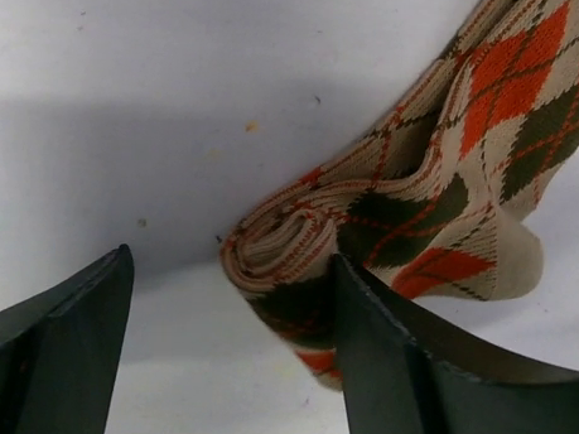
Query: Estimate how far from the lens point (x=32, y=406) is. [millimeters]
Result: 80 millimeters.
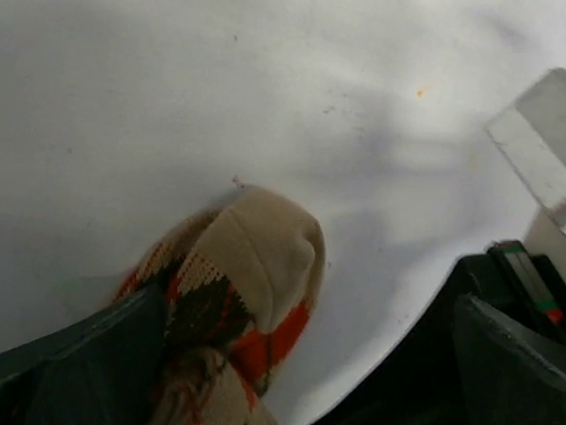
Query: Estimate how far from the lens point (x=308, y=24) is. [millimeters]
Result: 185 millimeters.
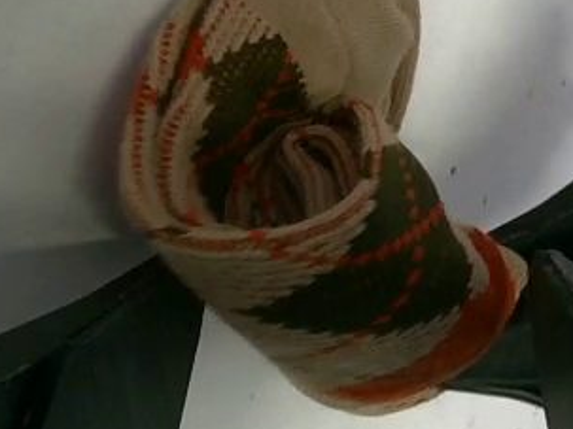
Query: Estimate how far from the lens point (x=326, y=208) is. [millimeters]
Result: 135 millimeters.
